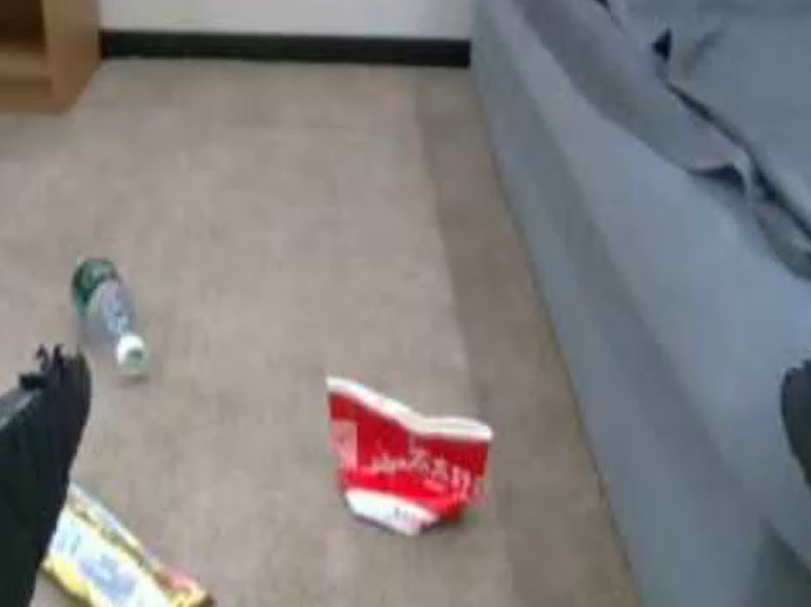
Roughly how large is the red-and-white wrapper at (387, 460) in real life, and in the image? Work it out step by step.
True size: about 15.2 cm
Edge pixels: (332, 442), (482, 491)
Apparent size = sqrt((482 - 332)^2 + (491 - 442)^2) = 158 px
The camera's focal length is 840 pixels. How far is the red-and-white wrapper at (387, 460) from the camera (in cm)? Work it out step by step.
Depth = focal length * true size / apparent size = 840 * 15.2 / 158 = 80.8 cm
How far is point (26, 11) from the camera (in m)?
1.74
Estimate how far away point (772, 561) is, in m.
0.51
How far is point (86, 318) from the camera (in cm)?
97.8
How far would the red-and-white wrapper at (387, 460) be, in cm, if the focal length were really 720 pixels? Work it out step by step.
Depth = focal length * true size / apparent size = 720 * 15.2 / 158 = 69.3 cm
